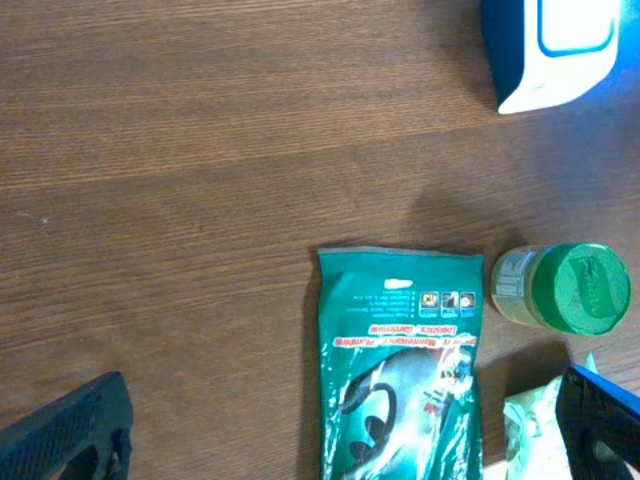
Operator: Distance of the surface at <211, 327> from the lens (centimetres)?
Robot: 32.9cm
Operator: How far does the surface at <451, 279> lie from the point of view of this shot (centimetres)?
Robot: 34.5cm
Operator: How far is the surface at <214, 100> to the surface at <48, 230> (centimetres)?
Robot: 15.1cm
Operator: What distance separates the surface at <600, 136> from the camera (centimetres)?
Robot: 40.2cm
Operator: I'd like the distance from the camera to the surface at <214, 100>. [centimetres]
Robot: 34.1cm
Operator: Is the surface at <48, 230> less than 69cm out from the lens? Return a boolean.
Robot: True
